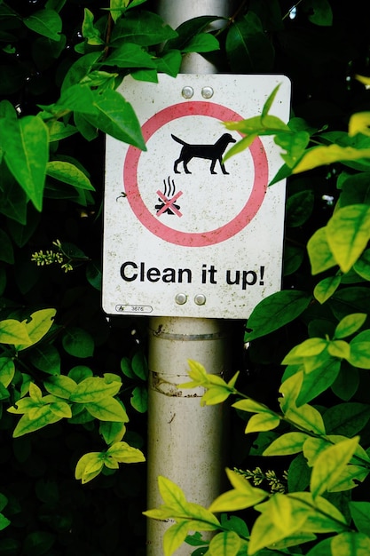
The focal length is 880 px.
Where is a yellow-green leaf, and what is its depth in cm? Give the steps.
Location: (331, 465)
Opposite edges: (311, 492), (356, 436)
Apparent span = √((356 − 311)² + (492 − 436)²) = 72 px
True span ≈ 4.9 cm
Depth = focal length × true span / apparent span = 880 × 4.9 / 72 = 59.9 cm
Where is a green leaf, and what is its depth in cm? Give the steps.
Location: (142, 29)
Opposite edges: (113, 30), (175, 31)
Apparent span = √((175 − 113)² + (31 − 30)²) = 62 px
True span ≈ 5.5 cm
Depth = focal length × true span / apparent span = 880 × 5.5 / 62 = 78.1 cm
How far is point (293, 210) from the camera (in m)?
0.872
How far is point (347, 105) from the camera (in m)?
0.947
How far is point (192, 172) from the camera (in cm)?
81.2
